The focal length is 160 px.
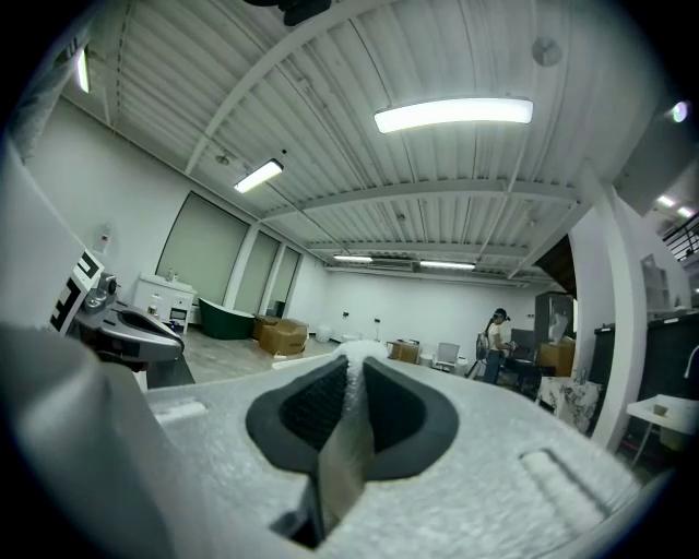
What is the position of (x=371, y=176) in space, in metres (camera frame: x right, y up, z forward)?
(0.236, 1.306, 2.018)

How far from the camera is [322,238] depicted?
4.481 m

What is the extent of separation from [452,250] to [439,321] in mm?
2109

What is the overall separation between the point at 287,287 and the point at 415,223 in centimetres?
399.6

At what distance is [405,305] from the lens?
472.0 cm

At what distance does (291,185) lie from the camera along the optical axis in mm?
2471

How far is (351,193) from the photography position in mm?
2390

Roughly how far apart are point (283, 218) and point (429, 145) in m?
3.417

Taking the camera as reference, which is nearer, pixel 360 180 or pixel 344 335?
pixel 360 180

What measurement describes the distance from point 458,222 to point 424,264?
4.244ft

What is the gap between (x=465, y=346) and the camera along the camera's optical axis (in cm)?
363.3

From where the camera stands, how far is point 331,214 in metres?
3.203

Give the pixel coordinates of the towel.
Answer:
(346, 426)

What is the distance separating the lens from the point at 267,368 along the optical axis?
2.181 m

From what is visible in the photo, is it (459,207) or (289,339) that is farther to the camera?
(289,339)

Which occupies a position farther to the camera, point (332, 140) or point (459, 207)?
point (459, 207)

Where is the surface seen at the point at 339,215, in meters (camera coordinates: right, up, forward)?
(-0.297, 1.161, 3.169)

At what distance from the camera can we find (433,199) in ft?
7.044
